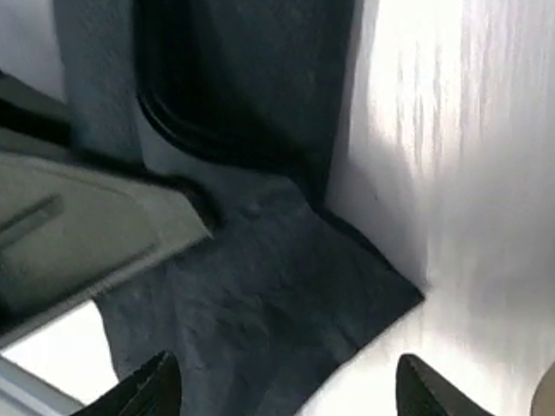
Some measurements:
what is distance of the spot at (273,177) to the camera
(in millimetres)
151 millimetres.
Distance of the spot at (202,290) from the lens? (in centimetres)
16.2 centimetres.
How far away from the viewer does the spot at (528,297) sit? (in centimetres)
14.0 centimetres.
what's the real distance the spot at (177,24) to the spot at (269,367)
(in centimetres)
8.4 centimetres.
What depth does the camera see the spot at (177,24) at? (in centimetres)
15.4 centimetres.
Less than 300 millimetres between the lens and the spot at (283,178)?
Yes.
